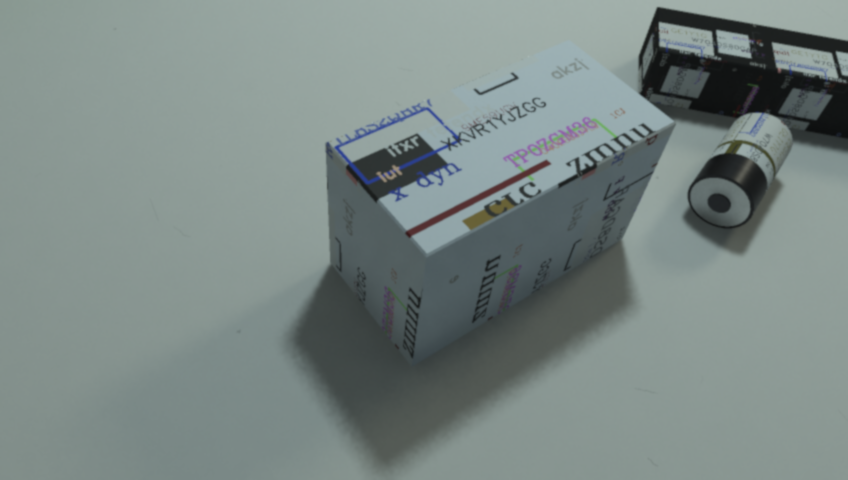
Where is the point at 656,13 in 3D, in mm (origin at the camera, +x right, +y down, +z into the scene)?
(139, -135, 430)

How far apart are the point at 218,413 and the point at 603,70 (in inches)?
8.65

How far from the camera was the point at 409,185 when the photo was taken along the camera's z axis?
10.53 inches

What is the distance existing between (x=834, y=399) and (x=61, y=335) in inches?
13.19

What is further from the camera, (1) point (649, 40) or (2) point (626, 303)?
(1) point (649, 40)

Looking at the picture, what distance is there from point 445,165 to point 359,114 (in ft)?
0.47

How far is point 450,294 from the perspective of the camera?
0.924ft

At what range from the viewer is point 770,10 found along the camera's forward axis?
1.663ft

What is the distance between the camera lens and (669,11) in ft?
1.41

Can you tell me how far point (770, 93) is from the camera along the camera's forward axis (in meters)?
0.41

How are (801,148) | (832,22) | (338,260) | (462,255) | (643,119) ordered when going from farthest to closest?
(832,22) > (801,148) > (338,260) > (643,119) > (462,255)

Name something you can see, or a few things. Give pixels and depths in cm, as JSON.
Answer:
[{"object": "battery", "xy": [740, 170], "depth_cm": 35.4}]

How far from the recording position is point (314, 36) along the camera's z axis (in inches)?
17.64

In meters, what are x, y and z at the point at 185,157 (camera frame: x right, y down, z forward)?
(-0.124, -0.043, 0.376)

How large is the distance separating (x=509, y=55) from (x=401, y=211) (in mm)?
228

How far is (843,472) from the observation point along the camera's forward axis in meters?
0.29

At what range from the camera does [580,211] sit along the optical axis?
0.999 feet

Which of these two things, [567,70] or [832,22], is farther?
[832,22]
